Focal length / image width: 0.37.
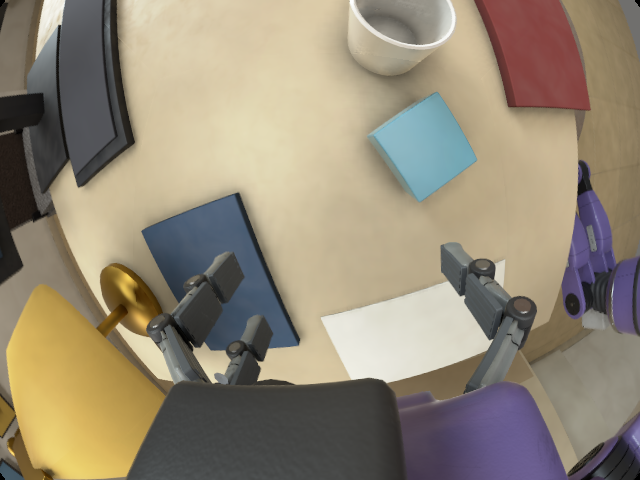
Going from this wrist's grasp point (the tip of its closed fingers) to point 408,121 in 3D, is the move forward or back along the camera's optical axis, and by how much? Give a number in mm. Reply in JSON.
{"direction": "forward", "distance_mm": 36}

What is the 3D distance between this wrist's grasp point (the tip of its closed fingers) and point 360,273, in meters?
0.164

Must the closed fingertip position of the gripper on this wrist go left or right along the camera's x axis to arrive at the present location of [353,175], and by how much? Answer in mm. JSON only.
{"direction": "right", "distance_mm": 22}

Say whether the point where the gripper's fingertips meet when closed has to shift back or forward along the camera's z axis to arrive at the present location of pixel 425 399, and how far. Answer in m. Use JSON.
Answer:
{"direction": "back", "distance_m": 0.112}

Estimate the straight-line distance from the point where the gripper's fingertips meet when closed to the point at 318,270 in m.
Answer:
0.163

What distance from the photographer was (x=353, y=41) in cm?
16.5

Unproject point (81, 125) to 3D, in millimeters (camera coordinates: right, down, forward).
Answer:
(-386, -185, 213)

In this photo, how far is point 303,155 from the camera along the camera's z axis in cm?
25.5

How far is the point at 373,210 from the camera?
27.5 centimetres

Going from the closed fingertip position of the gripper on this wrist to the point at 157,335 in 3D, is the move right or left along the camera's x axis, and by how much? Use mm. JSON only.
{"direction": "left", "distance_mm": 86}

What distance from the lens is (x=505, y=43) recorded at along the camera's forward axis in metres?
0.153

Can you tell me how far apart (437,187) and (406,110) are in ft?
0.264

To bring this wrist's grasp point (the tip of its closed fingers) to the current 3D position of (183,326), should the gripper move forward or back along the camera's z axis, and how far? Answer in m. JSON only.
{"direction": "back", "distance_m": 0.061}

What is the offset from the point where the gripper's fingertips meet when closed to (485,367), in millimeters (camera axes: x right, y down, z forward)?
(39, 16, -94)

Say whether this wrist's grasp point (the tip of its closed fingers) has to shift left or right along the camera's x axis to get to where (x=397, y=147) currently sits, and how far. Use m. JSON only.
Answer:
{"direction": "right", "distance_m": 0.055}

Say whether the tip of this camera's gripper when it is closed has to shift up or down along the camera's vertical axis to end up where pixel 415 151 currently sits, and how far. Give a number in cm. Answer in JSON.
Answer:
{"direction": "up", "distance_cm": 10.8}

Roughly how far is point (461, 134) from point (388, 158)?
0.079m

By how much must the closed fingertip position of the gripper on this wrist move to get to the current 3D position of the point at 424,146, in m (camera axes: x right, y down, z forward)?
(0.081, -0.113, 0.044)

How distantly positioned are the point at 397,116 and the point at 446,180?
78mm

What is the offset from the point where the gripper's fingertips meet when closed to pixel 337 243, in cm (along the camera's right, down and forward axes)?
(0.6, -2.2, 14.4)
